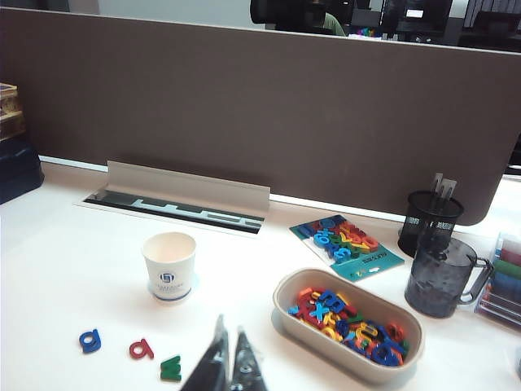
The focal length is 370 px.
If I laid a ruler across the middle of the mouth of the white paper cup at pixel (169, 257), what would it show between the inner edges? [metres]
0.065
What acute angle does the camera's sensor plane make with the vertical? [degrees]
28
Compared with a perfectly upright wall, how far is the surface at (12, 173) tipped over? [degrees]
0
